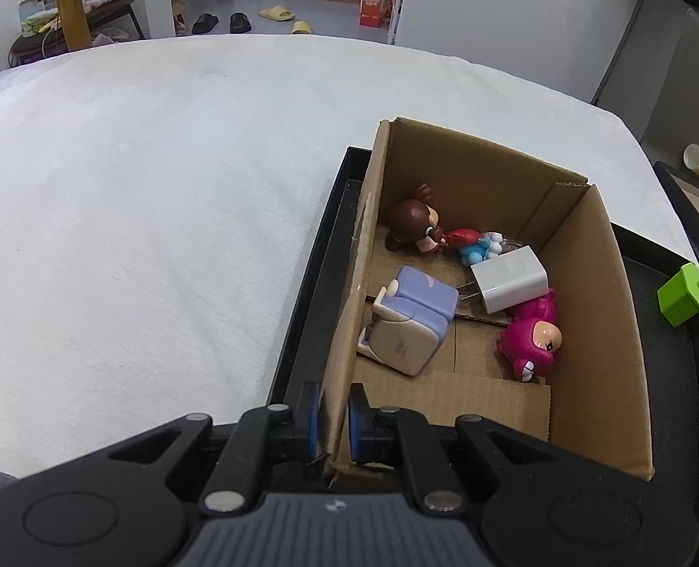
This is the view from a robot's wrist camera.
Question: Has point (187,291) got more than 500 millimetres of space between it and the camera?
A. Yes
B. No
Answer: B.

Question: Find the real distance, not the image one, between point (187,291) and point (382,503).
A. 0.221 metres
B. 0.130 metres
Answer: A.

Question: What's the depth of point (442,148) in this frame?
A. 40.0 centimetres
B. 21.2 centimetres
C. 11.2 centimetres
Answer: B.

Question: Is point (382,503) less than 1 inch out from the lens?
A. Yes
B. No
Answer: B.

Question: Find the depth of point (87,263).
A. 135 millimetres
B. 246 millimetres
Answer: B.

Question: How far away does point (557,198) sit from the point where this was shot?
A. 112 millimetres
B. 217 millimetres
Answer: B.

